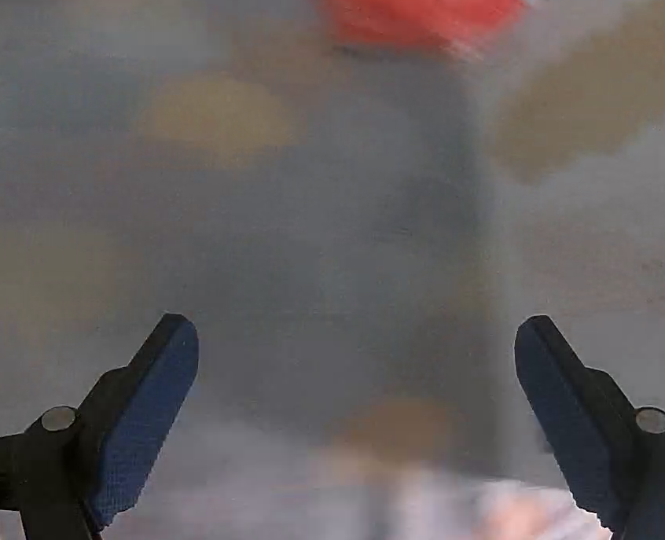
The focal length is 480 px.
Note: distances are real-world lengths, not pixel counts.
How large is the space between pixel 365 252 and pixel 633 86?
141 millimetres

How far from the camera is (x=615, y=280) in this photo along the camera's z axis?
7.27 inches

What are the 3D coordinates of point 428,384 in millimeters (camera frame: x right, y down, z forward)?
(43, 53, 214)

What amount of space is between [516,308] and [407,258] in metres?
0.07

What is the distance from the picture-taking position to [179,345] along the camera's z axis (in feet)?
0.35

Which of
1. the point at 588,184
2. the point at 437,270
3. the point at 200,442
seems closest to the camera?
the point at 200,442

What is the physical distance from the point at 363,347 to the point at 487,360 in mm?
70

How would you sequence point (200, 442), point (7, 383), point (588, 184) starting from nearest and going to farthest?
point (7, 383) → point (200, 442) → point (588, 184)

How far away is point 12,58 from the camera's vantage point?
0.15 meters

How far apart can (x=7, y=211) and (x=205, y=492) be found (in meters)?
0.12

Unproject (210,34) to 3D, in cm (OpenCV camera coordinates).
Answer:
(-5.6, -10.3, 19.4)

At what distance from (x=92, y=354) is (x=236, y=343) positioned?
0.05 metres

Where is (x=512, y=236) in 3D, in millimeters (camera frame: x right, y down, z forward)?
(91, -15, 236)

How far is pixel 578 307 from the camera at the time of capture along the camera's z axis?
201mm

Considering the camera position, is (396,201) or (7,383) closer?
(7,383)

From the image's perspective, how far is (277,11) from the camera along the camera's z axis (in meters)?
0.21

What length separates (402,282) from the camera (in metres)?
0.22

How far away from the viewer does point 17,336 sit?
0.14m

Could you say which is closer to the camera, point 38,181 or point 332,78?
point 38,181

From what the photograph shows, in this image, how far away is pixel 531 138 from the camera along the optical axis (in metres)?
0.22

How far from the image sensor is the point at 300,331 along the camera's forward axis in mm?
192

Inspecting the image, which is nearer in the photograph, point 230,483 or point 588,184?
point 230,483

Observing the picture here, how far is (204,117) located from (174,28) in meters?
0.05
